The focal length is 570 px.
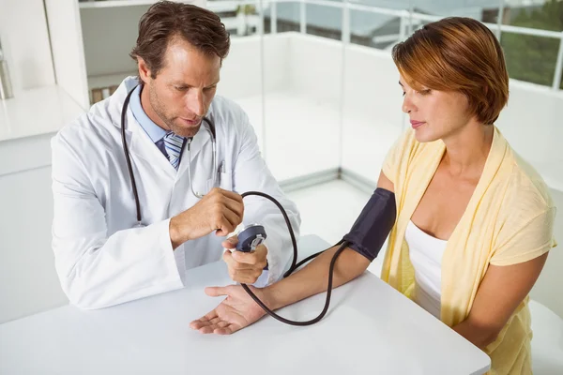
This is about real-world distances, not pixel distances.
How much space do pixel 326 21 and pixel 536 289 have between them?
2564 millimetres

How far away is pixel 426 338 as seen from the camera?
3.41ft

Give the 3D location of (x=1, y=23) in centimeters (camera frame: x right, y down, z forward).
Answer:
(-109, -64, 221)

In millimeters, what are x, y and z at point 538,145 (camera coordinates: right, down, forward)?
(1261, -205, 2779)

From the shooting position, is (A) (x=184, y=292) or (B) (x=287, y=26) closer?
(A) (x=184, y=292)

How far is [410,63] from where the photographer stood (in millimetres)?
1221

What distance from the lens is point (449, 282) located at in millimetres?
1282

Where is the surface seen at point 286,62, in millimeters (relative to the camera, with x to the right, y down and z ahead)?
(41, -992, 4477)

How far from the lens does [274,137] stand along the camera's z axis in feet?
13.2

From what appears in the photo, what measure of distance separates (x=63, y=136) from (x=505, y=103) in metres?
1.02

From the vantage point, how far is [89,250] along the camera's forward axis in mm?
1180

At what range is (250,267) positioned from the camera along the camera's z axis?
116 centimetres

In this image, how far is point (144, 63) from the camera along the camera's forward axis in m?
1.34

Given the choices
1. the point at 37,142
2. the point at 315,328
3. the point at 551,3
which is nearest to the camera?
the point at 315,328

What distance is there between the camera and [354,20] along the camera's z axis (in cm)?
392

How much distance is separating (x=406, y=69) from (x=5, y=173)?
1.33 m

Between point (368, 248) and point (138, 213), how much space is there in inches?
22.0

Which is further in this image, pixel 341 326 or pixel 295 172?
pixel 295 172

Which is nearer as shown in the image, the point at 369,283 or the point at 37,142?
the point at 369,283

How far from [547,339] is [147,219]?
1.13m

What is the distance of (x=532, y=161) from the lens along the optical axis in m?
2.81

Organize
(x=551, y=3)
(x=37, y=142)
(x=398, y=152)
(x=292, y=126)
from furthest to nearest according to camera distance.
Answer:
(x=292, y=126)
(x=551, y=3)
(x=37, y=142)
(x=398, y=152)

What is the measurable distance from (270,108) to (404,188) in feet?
9.86
